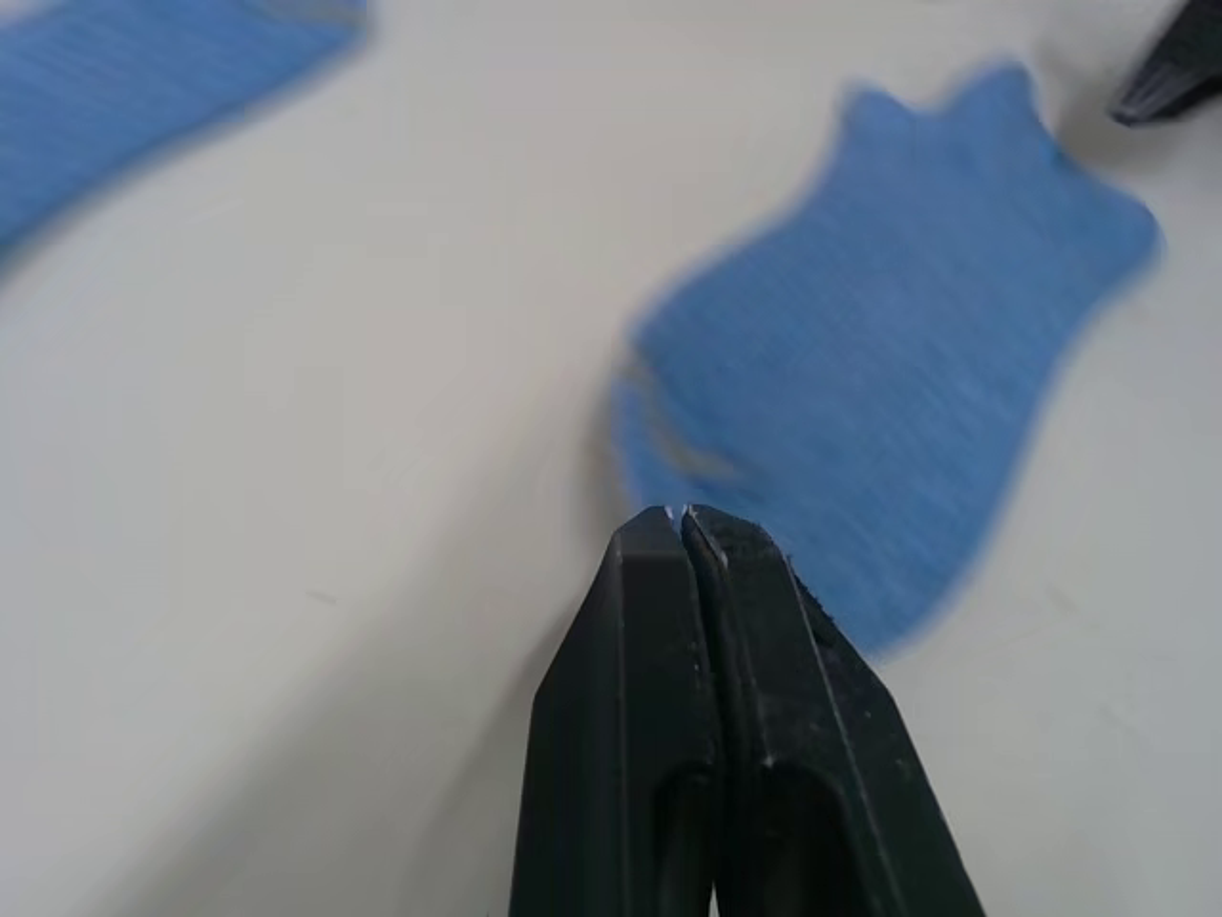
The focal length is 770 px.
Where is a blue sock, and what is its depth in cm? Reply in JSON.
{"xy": [837, 386], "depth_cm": 15.7}
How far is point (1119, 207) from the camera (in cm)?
23.2
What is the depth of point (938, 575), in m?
0.136
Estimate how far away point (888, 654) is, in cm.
12.6
